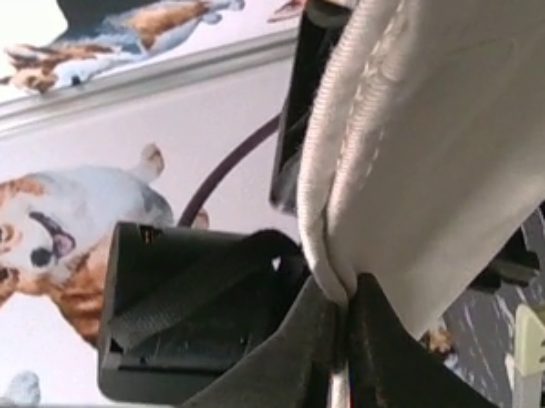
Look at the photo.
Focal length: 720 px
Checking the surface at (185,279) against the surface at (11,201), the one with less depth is the surface at (185,279).
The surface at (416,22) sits 121 mm from the camera.
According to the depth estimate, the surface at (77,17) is 818 mm from the camera.
